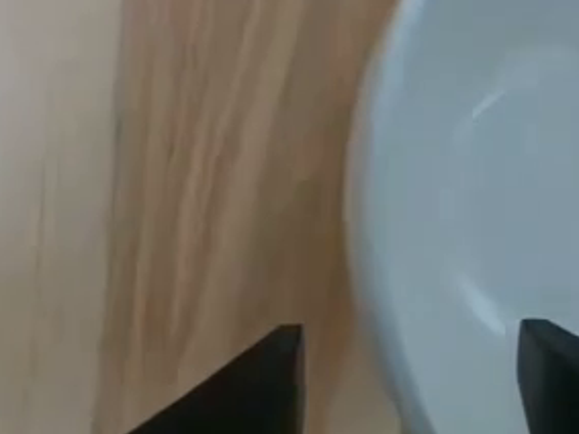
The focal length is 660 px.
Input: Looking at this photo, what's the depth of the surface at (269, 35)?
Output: 15.7 cm
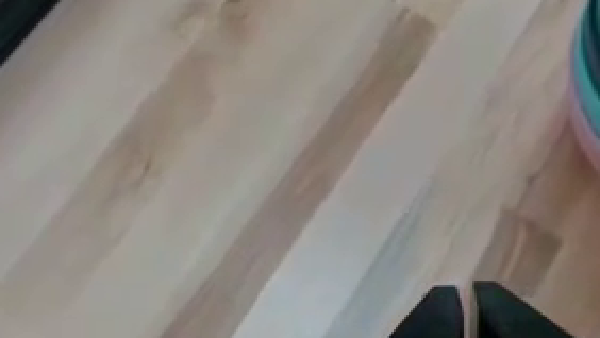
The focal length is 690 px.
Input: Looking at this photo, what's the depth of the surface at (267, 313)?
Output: 38.9 cm
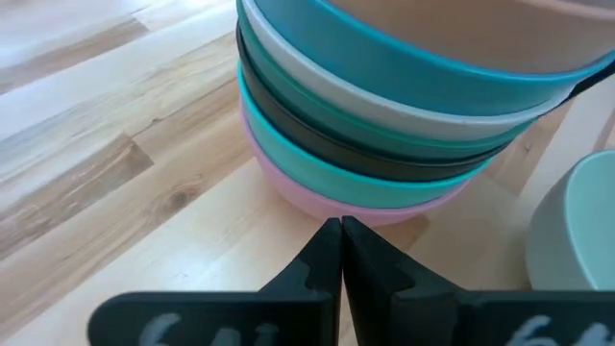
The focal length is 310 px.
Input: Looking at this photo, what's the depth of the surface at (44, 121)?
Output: 23.6 cm
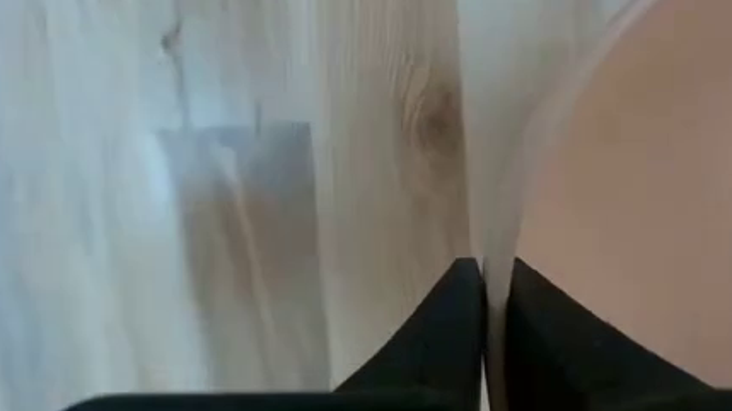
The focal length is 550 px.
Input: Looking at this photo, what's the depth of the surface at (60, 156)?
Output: 15.6 cm
